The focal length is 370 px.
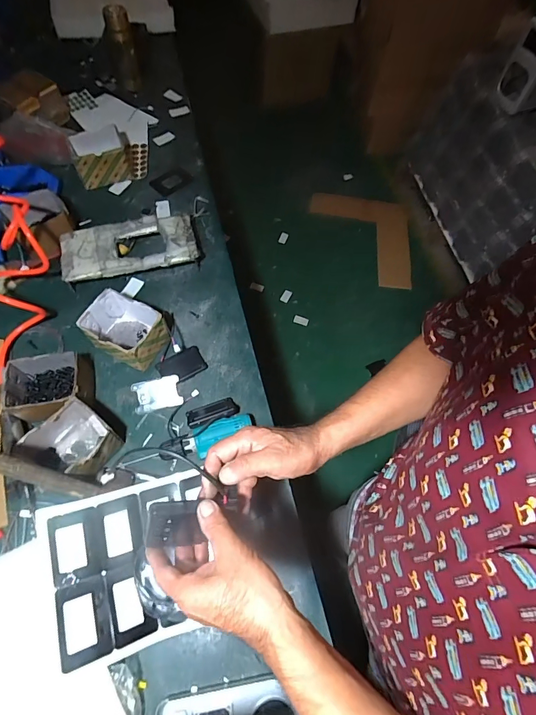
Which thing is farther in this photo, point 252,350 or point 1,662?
point 252,350

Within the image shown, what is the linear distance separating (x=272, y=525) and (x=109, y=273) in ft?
2.130

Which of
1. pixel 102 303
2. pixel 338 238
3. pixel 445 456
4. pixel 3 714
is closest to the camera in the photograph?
pixel 445 456

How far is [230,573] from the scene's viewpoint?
1.107 ft

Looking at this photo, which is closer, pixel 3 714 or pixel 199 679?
pixel 3 714

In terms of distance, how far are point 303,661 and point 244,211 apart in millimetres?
2132

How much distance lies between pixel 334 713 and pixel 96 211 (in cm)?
112.4

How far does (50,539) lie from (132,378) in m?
0.332

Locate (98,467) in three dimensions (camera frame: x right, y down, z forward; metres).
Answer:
(-0.318, 0.206, 0.700)

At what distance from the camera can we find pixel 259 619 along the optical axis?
31.1 centimetres

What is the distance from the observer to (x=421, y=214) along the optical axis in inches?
81.18

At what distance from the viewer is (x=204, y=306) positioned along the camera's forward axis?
90.6 centimetres

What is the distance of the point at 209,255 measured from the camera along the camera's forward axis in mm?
980

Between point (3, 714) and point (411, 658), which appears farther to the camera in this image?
point (3, 714)

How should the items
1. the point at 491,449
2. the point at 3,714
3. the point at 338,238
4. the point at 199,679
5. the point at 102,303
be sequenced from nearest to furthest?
the point at 491,449 < the point at 3,714 < the point at 199,679 < the point at 102,303 < the point at 338,238

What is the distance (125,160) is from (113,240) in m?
0.276

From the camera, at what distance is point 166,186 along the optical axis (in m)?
1.071

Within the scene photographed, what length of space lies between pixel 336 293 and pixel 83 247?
1.240 meters

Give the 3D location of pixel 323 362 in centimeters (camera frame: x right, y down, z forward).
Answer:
(24.8, 2.3, 165.5)

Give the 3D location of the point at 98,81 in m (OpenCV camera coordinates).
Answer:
(-0.552, -0.896, 1.210)

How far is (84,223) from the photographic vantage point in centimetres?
99.8

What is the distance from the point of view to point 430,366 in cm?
43.8

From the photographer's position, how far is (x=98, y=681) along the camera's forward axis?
0.555m
